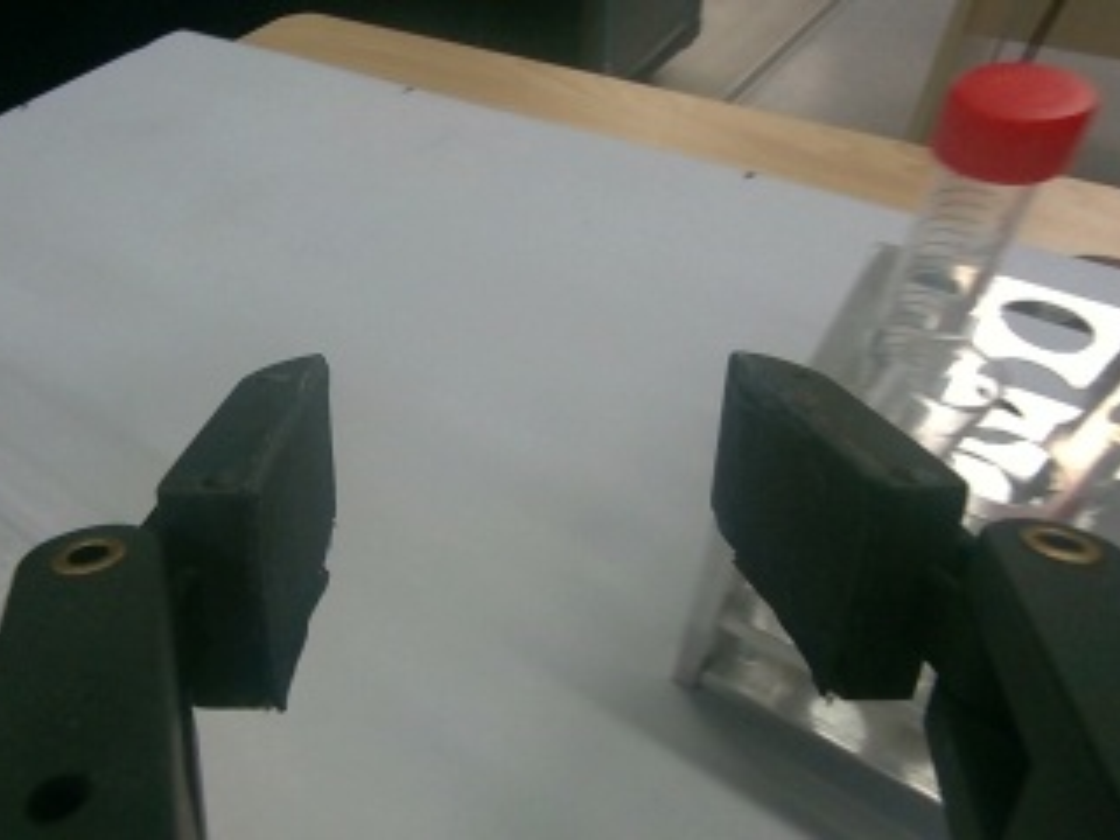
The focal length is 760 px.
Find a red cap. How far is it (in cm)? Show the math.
Position in the image: (1020, 106)
Edge pixels: (995, 181), (1034, 64)
Size in the image = √((1034 − 995)² + (181 − 64)²) = 123 px
Real size ≈ 2.1 cm
Depth = focal length × real size ÷ size in the image = 760 × 2.1 ÷ 123 = 13.0 cm
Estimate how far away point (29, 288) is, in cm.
32.9
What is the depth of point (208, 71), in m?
0.469
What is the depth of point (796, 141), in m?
0.406
